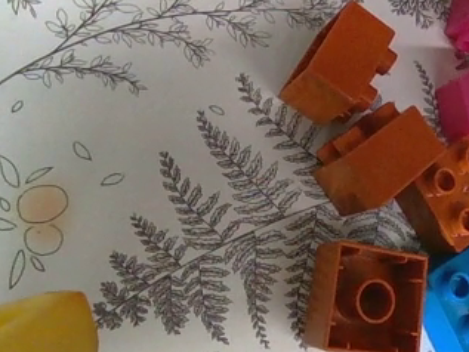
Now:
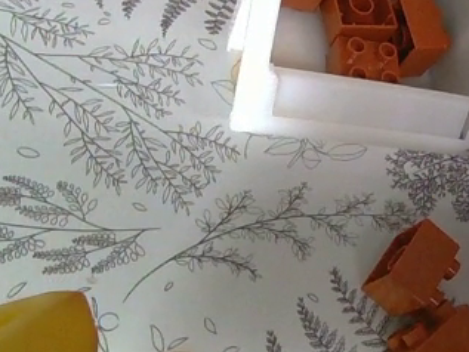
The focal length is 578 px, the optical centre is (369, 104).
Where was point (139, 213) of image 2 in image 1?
out of view
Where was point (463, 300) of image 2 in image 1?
[405, 103]
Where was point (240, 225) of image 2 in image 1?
[110, 27]
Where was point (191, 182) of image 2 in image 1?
out of view
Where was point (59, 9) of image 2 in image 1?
out of view
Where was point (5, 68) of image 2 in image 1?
out of view
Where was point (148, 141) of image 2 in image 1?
out of view
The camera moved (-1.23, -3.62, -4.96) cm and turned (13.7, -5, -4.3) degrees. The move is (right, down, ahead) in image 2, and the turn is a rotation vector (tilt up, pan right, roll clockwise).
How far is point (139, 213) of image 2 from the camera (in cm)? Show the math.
Same point in image 1: out of view, so can't triangulate
Depth by eye ≈ 23.0 cm
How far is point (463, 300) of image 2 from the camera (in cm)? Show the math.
Same point in image 1: (405, 103)
Lens distortion: small
With the camera's turn undone = (405, 103) rotated by (-13.7, 5, 4.3) degrees = (453, 249)
Disparity in y = 249 − 300 = -51 px
Pixels from centre = 249 − 104 = 145 px
Depth = (focal length × move down − pixels from centre × move ahead) / disparity = (578 × (-3.62) − 145 × (-4.96)) / (-51) = (-2092.36 − (-719.2)) / (-51) = -1373.16 / (-51) = 26.9 cm
